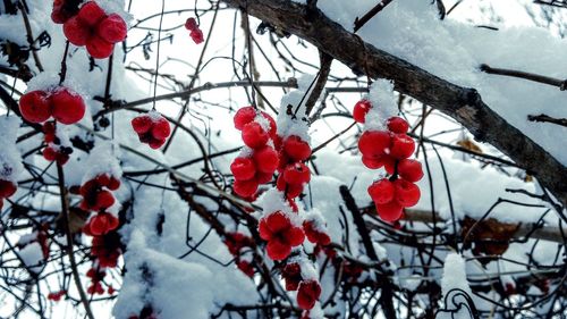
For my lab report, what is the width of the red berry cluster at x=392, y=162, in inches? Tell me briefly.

That'd be about 0.6 inches.

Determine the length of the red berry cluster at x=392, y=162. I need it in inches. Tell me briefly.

That's around 1.4 inches.

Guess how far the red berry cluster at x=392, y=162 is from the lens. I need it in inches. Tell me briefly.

It's about 7.5 inches away.

